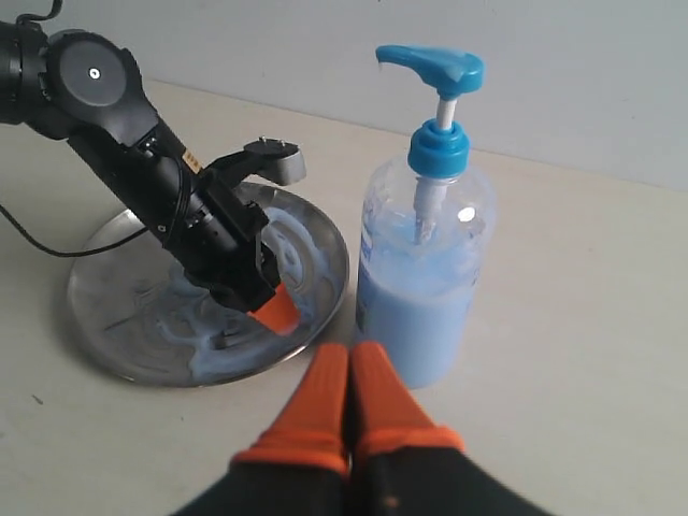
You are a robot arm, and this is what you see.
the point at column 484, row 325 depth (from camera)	19 inches
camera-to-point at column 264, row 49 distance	27 inches
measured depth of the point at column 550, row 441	16 inches
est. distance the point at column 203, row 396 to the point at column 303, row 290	5 inches
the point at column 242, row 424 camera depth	16 inches
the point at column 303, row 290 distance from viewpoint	20 inches
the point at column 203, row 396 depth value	17 inches
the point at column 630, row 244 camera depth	22 inches
